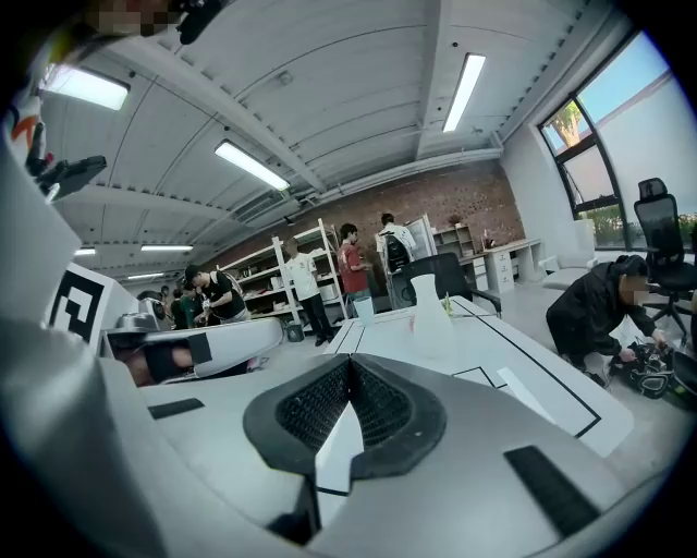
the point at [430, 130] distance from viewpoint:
1.94 meters
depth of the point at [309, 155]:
2.14 meters
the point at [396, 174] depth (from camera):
2.63 meters
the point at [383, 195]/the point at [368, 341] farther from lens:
the point at [383, 195]
